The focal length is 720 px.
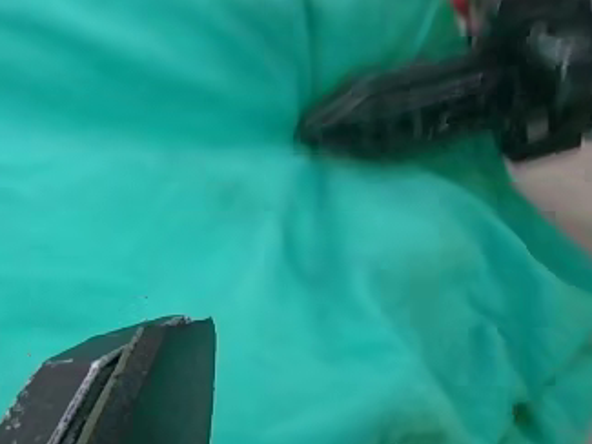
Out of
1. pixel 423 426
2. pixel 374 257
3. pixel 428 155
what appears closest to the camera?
pixel 423 426

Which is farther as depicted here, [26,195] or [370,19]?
[370,19]

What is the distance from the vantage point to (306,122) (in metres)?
0.239

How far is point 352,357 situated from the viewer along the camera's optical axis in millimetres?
168

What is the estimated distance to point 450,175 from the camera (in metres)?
0.247

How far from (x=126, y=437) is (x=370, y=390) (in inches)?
3.80

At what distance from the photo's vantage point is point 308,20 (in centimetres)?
24.0

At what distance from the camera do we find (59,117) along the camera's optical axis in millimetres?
211

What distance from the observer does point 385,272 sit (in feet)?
0.640

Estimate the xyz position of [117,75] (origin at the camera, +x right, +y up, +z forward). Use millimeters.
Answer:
(-50, 41, 216)

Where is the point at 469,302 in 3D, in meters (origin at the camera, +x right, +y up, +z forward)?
(0.051, -0.023, 0.205)

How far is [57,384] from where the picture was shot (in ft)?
0.240

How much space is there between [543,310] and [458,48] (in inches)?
3.93

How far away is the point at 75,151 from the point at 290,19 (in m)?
0.080

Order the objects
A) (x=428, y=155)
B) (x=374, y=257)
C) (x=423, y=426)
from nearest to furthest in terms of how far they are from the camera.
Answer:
(x=423, y=426)
(x=374, y=257)
(x=428, y=155)

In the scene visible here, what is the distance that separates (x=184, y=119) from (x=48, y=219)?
61 mm

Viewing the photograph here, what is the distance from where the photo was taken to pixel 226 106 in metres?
0.232

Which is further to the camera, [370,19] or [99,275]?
[370,19]

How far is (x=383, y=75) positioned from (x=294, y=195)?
0.181 feet

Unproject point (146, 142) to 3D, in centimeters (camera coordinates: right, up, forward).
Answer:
(-4.2, 2.2, 21.6)

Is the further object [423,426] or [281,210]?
[281,210]

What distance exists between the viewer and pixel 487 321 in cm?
20.1

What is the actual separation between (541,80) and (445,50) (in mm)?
40
